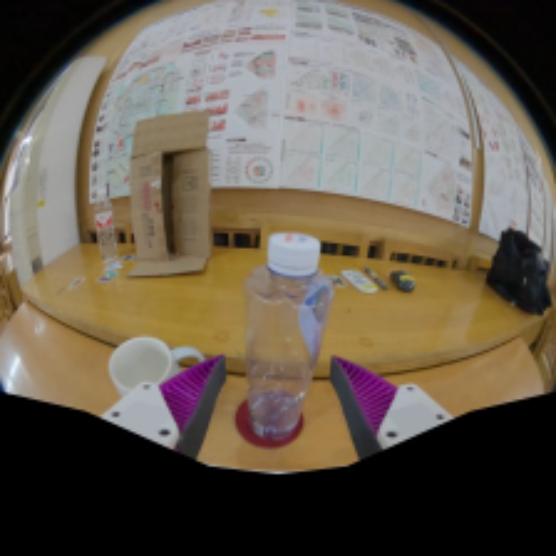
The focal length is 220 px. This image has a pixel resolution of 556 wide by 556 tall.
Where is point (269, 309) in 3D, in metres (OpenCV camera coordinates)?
(-0.005, 0.019, 0.130)

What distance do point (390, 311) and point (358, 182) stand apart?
0.429 m

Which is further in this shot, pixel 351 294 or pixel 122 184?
pixel 122 184

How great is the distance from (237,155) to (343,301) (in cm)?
52.4

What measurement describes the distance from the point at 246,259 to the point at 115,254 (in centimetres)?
42.8

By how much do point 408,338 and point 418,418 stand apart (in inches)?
12.34

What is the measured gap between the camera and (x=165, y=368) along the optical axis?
0.218 meters

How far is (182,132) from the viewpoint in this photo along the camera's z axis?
15.96 inches

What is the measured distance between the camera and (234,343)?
300 mm

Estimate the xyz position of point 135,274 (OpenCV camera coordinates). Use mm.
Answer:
(-352, -7, 451)

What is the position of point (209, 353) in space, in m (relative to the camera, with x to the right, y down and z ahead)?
(-0.095, 0.106, 0.278)

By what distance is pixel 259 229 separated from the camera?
69.6cm

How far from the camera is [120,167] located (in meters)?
0.589

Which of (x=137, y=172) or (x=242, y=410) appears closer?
(x=242, y=410)

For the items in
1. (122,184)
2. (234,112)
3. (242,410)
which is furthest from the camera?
(122,184)

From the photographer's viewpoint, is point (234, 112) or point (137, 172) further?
point (234, 112)

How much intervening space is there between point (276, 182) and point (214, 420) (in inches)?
24.63

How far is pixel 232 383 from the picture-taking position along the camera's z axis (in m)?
0.285

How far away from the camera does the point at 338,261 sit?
0.631 metres

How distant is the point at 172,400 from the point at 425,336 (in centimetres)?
41.2

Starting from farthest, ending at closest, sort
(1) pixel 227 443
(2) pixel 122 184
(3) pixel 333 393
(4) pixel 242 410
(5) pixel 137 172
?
(2) pixel 122 184
(5) pixel 137 172
(3) pixel 333 393
(4) pixel 242 410
(1) pixel 227 443

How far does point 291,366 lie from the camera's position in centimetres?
14.9

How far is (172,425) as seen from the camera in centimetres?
6.5
